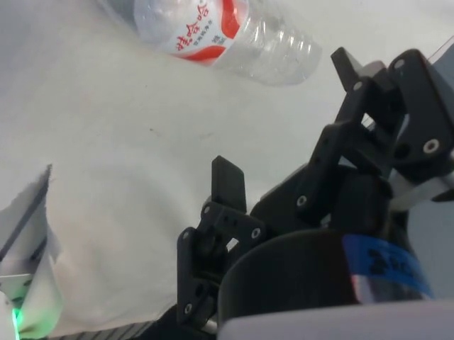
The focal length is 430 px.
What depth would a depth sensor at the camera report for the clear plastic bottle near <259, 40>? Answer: 32.4 cm.
